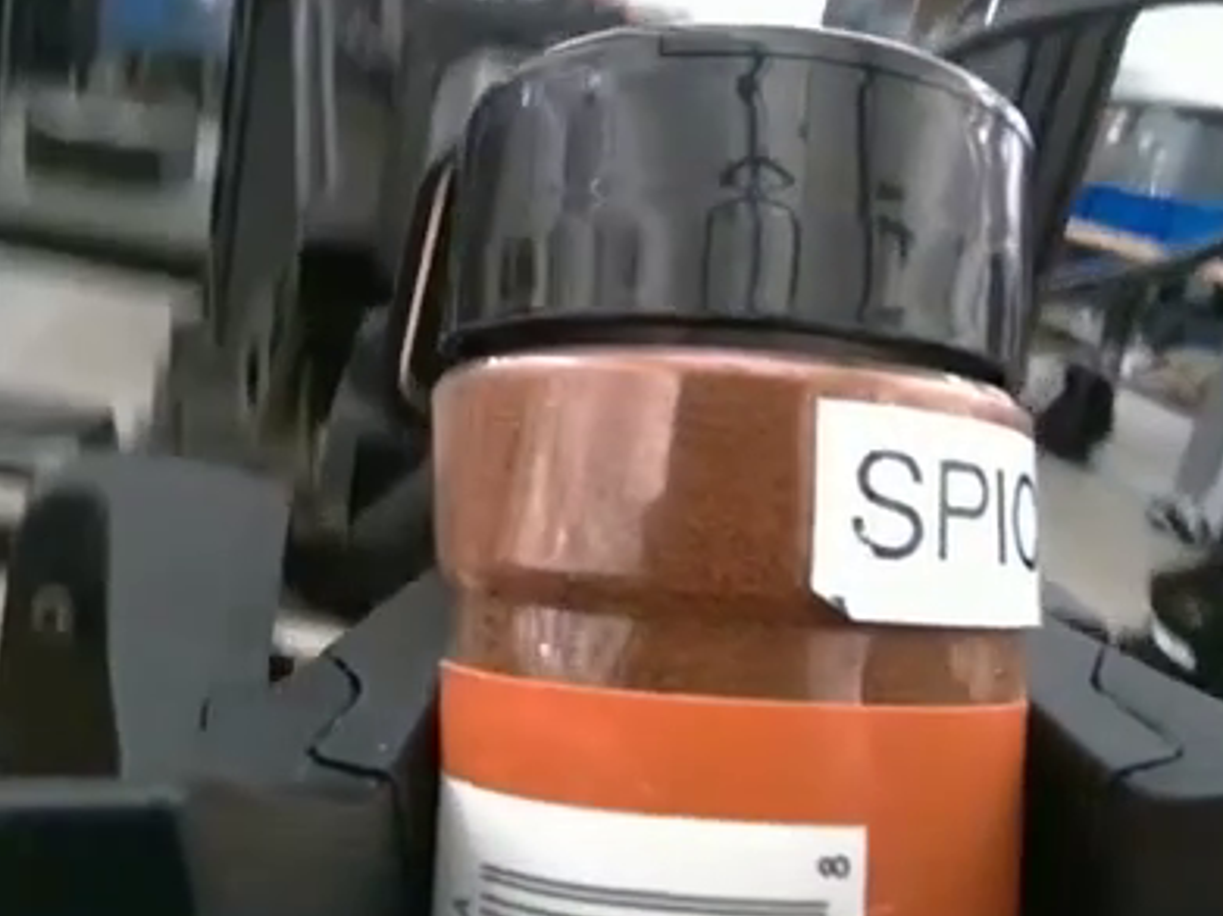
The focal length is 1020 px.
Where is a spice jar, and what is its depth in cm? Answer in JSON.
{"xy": [733, 526], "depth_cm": 6.0}
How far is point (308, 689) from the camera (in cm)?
7.0
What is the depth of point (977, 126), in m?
0.070
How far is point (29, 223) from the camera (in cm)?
78.2
